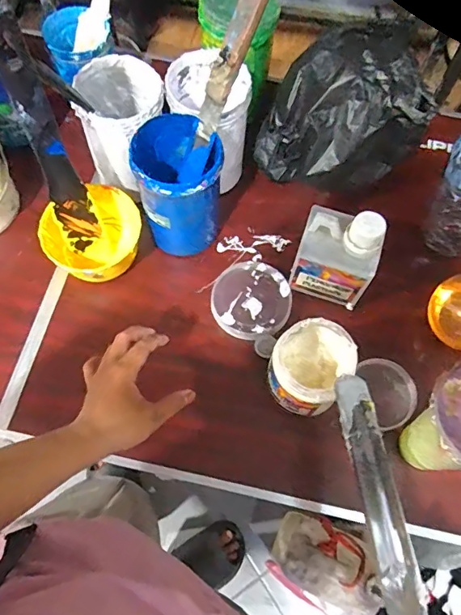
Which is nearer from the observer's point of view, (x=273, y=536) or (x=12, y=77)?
(x=12, y=77)

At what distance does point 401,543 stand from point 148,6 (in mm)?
1560

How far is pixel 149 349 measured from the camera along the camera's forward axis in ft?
1.444

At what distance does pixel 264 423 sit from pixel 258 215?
273 millimetres

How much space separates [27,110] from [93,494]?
1.356ft

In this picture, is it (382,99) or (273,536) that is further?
(273,536)

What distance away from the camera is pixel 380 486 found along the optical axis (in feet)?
1.189

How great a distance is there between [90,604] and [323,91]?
513 mm

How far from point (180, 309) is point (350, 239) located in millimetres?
223

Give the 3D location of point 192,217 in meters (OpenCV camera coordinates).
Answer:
(-0.044, -0.103, 0.532)

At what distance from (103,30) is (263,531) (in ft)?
3.396

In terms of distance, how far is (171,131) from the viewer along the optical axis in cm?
51.0

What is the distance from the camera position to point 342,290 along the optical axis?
0.543m

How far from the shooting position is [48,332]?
552mm

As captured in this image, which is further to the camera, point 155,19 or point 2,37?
point 155,19

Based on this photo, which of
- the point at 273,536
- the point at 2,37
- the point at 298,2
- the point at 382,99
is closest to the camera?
the point at 2,37

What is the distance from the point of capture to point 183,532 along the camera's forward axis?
109.0 cm

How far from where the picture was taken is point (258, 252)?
0.606m

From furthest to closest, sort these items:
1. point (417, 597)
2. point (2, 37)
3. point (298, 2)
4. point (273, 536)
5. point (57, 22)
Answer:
point (298, 2) > point (273, 536) > point (57, 22) > point (2, 37) > point (417, 597)

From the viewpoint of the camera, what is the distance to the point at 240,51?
42.7 centimetres

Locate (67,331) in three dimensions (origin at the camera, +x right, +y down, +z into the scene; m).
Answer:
(-0.195, 0.029, 0.558)

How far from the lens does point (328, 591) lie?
81.5 cm

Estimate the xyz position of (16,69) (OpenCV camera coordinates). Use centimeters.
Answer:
(-17.4, -19.3, 37.8)
